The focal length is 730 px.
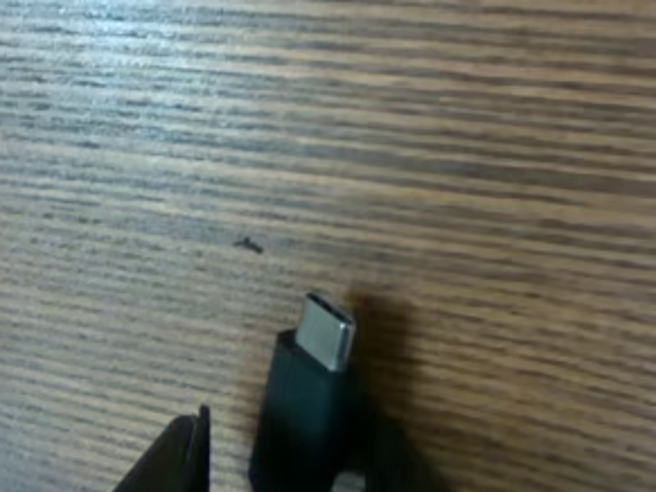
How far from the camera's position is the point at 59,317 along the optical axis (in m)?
0.11

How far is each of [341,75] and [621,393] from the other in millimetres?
52

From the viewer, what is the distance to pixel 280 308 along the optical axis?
101mm

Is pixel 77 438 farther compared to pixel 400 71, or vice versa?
pixel 77 438

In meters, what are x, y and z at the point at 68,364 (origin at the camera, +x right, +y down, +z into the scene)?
(-0.040, 0.018, 0.112)

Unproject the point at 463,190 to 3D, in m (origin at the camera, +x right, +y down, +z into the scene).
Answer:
(0.017, -0.007, 0.092)

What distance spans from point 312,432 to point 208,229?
31mm

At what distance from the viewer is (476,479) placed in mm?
99

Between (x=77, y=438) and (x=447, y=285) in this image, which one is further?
(x=77, y=438)

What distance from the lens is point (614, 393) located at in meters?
0.09

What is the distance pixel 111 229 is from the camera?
10.6 cm

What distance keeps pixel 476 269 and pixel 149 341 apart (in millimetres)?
48

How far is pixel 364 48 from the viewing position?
0.09 meters

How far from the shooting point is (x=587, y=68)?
0.09 m

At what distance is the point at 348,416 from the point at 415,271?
2.0 cm

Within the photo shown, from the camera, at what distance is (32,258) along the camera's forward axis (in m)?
0.11

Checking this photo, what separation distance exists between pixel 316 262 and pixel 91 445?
4.8 centimetres

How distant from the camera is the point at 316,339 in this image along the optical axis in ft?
0.30

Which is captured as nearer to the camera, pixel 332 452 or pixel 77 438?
pixel 332 452

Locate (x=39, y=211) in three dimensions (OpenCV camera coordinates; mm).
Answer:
(-44, -5, 108)
